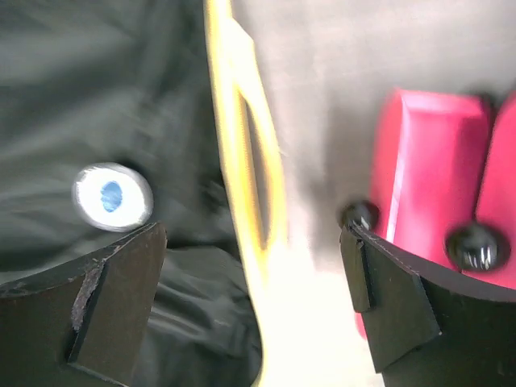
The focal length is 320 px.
- In the approach direction, what's the distance between the fingertips and the blue label? Measure in cm.
- 10.7 centimetres
- With respect to the gripper, is the blue label located on the left or on the right?
- left
